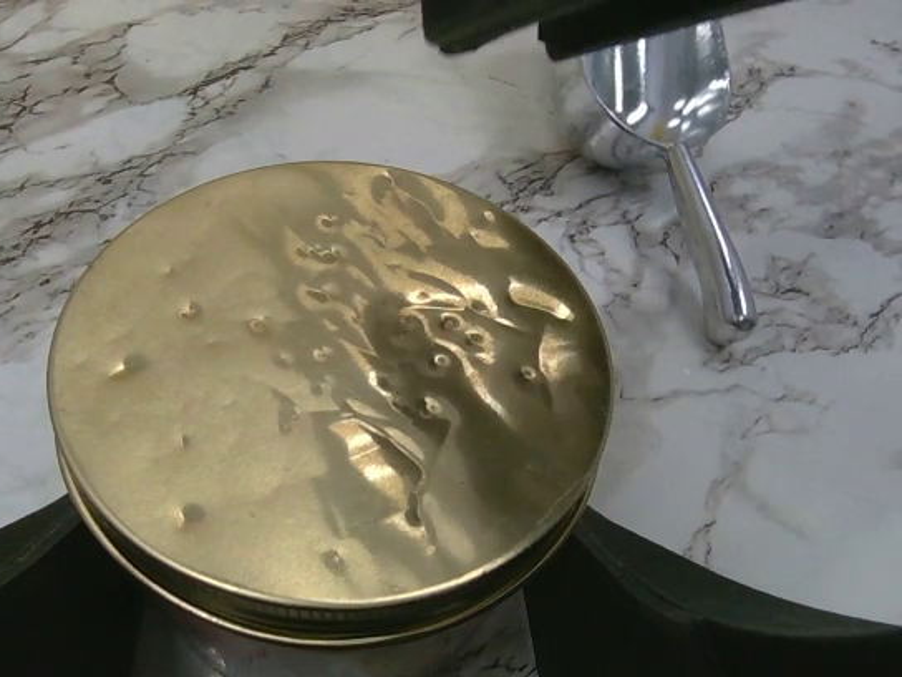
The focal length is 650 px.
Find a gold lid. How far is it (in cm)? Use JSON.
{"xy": [329, 382], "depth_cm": 9.1}
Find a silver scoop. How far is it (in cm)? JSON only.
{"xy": [660, 90], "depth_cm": 21.9}
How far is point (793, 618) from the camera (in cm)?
6.9
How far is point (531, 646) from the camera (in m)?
0.141
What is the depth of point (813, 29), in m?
0.320
